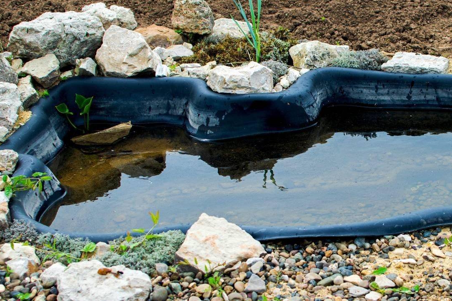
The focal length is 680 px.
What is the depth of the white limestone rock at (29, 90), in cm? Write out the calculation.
Opposite edges: (21, 78), (32, 104)
True size ~ 22.6 cm
Size in the image = sqrt((32 - 21)**2 + (104 - 78)**2) = 28 px
Distance = focal length * true size / size in the image = 680 * 22.6 / 28 = 548.9 cm
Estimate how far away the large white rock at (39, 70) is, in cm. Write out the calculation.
Opposite edges: (19, 70), (59, 70)
True size ~ 32.1 cm
Size in the image = 59 - 19 = 40 px
Distance = focal length * true size / size in the image = 680 * 32.1 / 40 = 545.7 cm
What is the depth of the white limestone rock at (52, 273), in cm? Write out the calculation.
Opposite edges: (60, 262), (43, 287)
True size ~ 15.1 cm
Size in the image = sqrt((60 - 43)**2 + (287 - 262)**2) = 30 px
Distance = focal length * true size / size in the image = 680 * 15.1 / 30 = 342.3 cm
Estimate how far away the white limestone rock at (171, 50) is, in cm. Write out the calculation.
Opposite edges: (154, 51), (190, 45)
True size ~ 32.4 cm
Size in the image = sqrt((190 - 154)**2 + (51 - 45)**2) = 36 px
Distance = focal length * true size / size in the image = 680 * 32.4 / 36 = 612.0 cm
